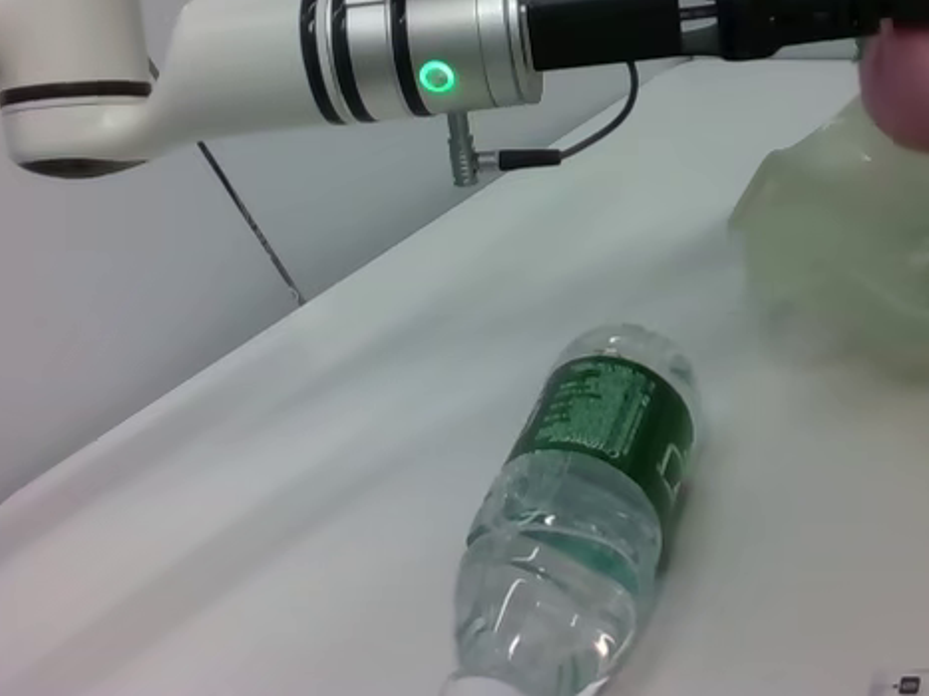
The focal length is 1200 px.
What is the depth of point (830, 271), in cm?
48.7
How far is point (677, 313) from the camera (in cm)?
56.8
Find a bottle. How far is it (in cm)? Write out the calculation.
Position in the image: (554, 591)
Edges: (485, 495), (662, 544)
Apparent size = √((662 - 485)² + (544 - 495)²) = 184 px
Real size ≈ 6.0 cm
Depth = focal length × real size / apparent size = 1200 × 6.0 / 184 = 39.1 cm
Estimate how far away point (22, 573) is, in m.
0.65
